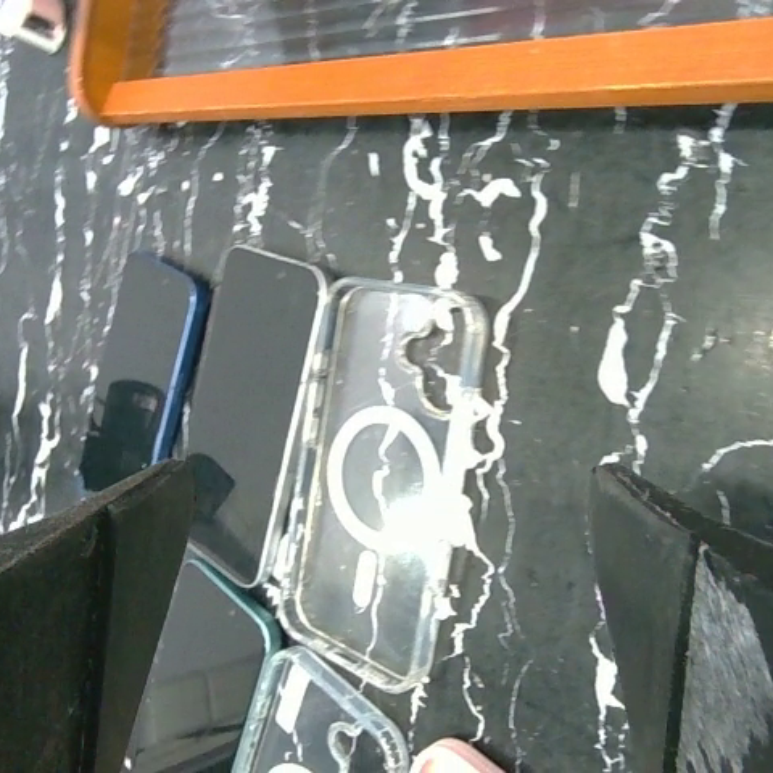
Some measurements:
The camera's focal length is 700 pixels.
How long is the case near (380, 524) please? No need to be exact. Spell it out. One hundred fifty-five millimetres.
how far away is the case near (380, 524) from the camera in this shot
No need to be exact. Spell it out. Two hundred seventy-six millimetres.
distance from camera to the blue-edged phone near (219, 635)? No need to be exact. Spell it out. Three hundred twenty-six millimetres.
